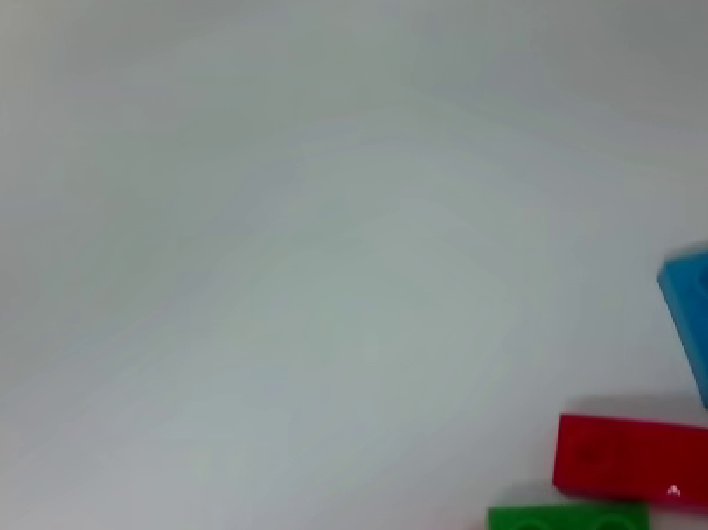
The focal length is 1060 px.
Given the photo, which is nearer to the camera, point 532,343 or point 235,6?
point 532,343

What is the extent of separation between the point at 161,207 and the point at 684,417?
131 mm

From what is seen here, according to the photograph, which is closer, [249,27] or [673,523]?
[673,523]

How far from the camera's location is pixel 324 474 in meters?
0.235

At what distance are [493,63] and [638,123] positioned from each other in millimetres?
38

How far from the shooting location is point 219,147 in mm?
266

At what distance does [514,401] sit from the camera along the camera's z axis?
0.779 feet

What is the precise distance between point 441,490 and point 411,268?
5.2 centimetres

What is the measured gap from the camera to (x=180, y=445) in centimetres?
24.0

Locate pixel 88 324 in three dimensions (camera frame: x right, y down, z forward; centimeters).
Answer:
(-6.4, 1.4, 25.3)

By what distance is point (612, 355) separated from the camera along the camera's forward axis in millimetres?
239

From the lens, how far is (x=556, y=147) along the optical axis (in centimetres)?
25.8

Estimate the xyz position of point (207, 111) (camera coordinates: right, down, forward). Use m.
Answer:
(-0.038, -0.039, 0.270)

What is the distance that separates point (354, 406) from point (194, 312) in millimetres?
45

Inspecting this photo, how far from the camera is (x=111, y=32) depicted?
28.1 centimetres

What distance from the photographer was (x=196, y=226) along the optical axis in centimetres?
25.9

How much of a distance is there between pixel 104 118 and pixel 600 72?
0.125 metres

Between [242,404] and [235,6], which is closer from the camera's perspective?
[242,404]

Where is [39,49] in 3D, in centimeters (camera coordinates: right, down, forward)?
(-8.4, -5.8, 28.2)

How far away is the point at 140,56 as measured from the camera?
278mm

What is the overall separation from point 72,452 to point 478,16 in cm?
14.7
